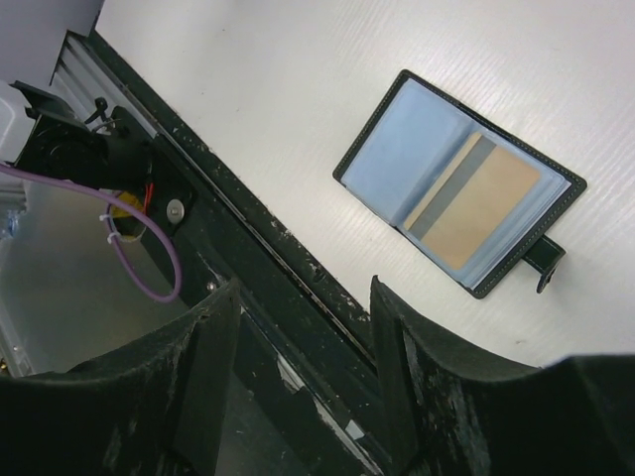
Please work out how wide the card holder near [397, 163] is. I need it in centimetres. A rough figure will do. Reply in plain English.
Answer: The breadth of the card holder near [397, 163] is about 10 cm.
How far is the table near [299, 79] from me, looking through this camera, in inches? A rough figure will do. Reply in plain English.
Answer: The distance from the camera to the table near [299, 79] is 14 in.
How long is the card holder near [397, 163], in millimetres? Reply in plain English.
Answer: The physical length of the card holder near [397, 163] comes to roughly 175 mm.
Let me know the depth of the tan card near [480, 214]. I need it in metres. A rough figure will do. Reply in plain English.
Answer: From where the picture was taken, the tan card near [480, 214] is about 0.27 m away.
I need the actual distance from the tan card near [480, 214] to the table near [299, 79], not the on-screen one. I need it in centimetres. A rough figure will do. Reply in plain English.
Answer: The distance separating the tan card near [480, 214] and the table near [299, 79] is roughly 21 cm.
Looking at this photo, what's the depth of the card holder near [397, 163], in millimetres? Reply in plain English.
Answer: In this image, the depth of the card holder near [397, 163] is roughly 303 mm.
